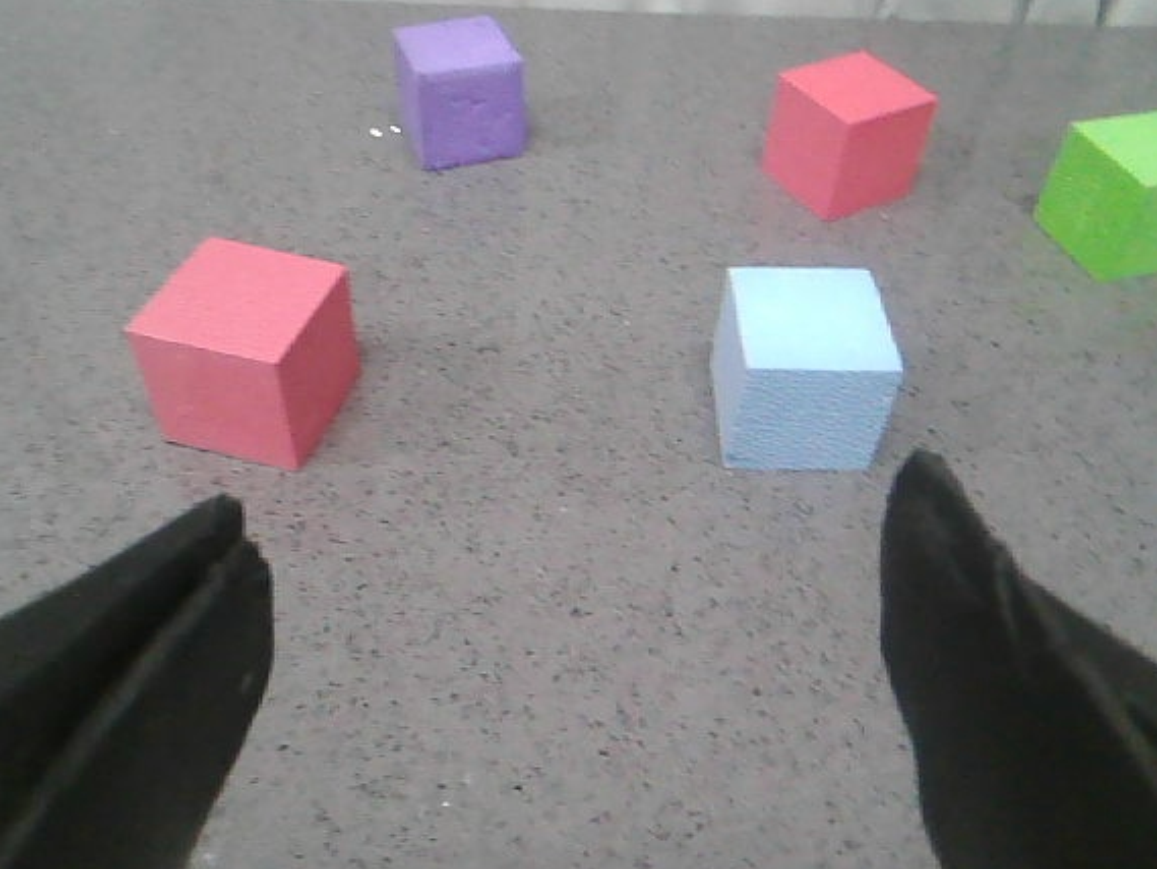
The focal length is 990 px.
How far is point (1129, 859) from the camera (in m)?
0.069
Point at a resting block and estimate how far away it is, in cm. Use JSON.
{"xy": [850, 117], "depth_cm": 50.4}
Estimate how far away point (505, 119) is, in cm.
56.0
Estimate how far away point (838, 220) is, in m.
0.542
